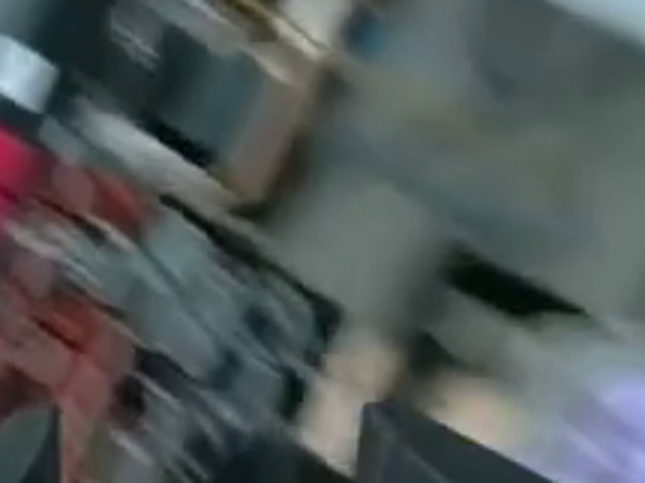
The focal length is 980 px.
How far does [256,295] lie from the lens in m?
2.319

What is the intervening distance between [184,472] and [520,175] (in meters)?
1.292

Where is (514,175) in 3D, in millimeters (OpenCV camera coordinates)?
(521, -185, 2933)

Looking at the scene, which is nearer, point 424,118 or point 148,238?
point 148,238

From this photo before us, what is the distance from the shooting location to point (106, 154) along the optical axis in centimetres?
235.5

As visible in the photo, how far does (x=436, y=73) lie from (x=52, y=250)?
2.022 m

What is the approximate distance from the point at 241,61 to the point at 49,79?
1.946 feet

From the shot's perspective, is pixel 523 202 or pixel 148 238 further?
pixel 523 202

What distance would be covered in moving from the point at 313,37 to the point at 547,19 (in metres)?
1.183

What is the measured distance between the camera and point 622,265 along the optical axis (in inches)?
88.19

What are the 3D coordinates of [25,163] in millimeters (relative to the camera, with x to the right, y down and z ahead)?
(-698, -185, 2197)

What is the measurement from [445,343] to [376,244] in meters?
2.784

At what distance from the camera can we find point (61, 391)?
2.230 meters

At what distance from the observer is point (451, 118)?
11.716ft

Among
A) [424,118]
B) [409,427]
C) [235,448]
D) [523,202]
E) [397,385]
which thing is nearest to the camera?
[409,427]

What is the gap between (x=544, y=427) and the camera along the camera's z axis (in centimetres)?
45.6

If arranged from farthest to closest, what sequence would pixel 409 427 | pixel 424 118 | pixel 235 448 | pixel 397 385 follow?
pixel 424 118 → pixel 397 385 → pixel 235 448 → pixel 409 427

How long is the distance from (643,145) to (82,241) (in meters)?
1.311

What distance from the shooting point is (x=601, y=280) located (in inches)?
89.55

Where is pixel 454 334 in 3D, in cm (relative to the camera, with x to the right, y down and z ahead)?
(8.8, 6.6, 71.1)

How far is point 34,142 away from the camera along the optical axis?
225.0 centimetres

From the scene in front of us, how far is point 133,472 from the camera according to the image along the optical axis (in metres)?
2.253
